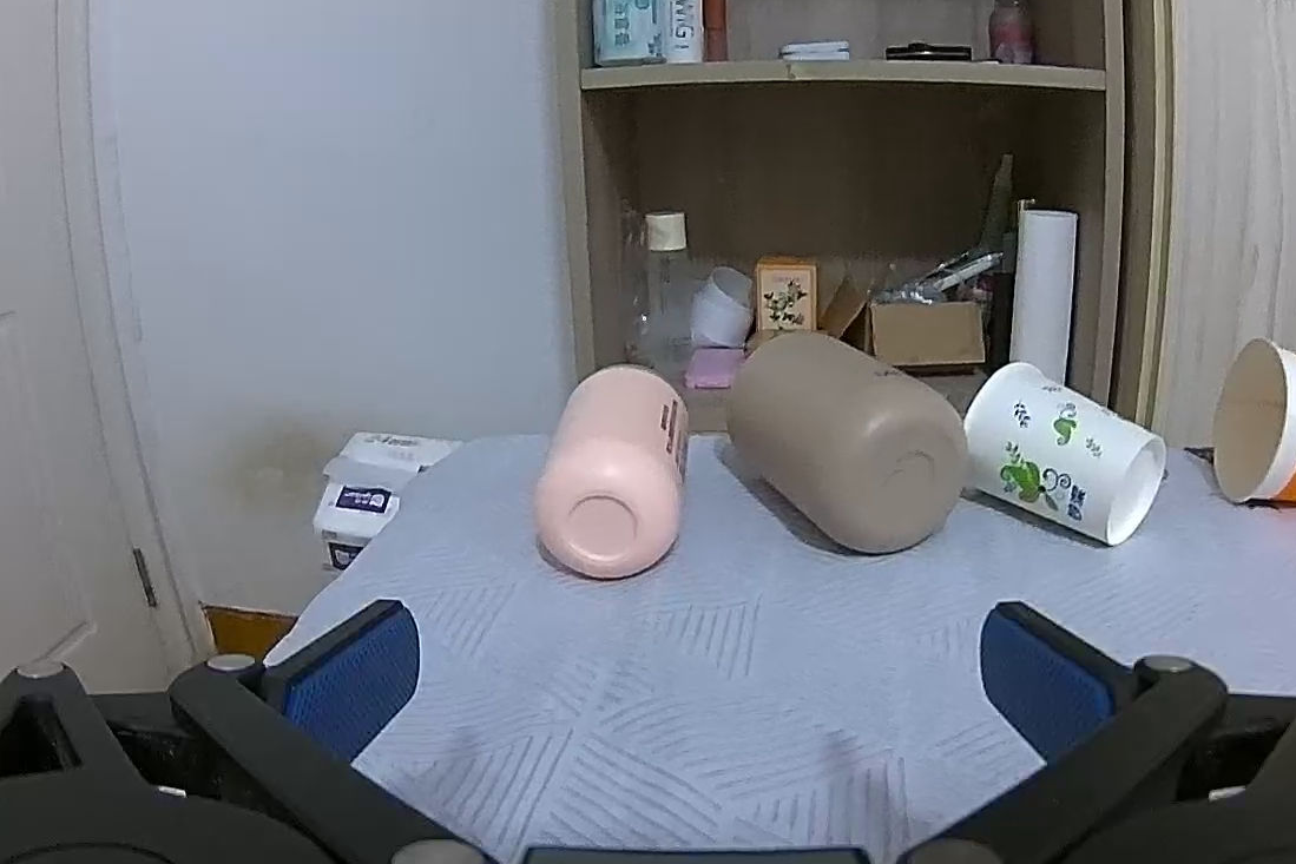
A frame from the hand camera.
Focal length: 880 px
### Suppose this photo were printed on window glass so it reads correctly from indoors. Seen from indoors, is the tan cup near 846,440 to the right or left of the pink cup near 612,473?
right

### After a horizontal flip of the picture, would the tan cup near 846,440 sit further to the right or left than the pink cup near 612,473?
left

